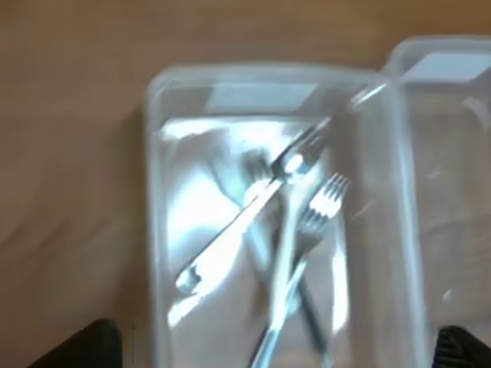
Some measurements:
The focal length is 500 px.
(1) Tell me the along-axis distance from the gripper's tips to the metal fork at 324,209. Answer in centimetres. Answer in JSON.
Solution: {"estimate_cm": 32.7}
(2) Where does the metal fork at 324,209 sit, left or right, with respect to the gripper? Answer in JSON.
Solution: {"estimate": "right"}
